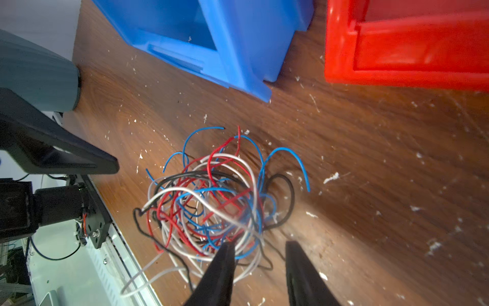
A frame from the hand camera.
Operator: I'm trying to aim at the blue plastic bin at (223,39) — tell me the sideways and up/down shift.
Robot: Left: 1.5 centimeters / up: 9.7 centimeters.
Operator: Give me the depth of the blue plastic bin.
Robot: 8.6 centimeters.
